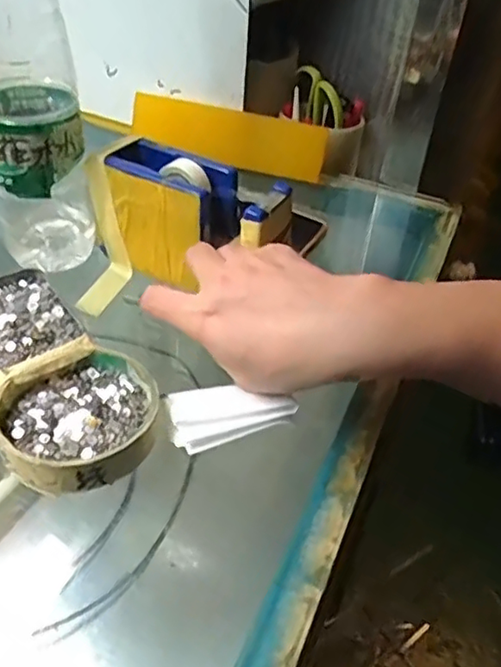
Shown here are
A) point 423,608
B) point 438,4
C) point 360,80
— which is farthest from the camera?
point 423,608

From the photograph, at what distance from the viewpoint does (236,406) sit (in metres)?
0.340

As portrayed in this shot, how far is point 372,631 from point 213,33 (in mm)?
961

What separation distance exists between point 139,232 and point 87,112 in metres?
0.292

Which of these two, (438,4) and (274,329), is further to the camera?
(438,4)

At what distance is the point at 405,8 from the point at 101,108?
1.036 feet

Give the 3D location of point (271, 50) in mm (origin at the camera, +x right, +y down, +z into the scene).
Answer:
(23, -309, 659)

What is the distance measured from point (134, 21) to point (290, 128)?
18.1 cm

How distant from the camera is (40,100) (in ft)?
1.348

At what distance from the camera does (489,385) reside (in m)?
0.311

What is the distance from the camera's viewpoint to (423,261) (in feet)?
1.587

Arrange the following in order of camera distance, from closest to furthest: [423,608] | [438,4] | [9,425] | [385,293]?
[385,293] < [9,425] < [438,4] < [423,608]

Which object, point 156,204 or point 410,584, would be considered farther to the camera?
point 410,584

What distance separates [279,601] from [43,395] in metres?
0.165

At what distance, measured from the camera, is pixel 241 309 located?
1.032ft

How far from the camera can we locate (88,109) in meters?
0.642

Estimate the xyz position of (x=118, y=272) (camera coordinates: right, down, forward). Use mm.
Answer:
(-95, -44, 444)

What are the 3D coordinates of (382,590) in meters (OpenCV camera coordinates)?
(0.233, 0.453, 1.117)

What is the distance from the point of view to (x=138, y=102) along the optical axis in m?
0.583

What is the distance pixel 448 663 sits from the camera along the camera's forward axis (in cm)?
105.7

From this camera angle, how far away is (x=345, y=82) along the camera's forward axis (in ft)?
2.063

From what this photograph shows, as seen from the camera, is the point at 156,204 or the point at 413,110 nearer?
the point at 156,204

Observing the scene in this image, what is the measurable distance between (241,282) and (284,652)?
0.562 ft
